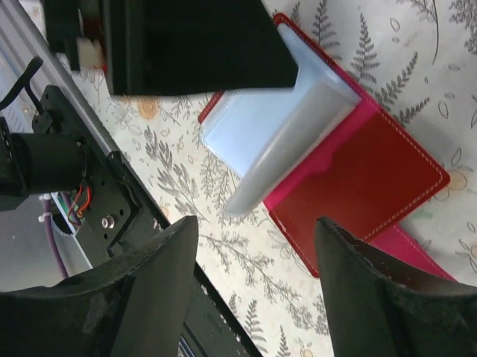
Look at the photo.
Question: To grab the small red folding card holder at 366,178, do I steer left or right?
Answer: right

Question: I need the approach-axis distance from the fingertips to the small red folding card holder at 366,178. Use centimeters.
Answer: about 5.1 cm

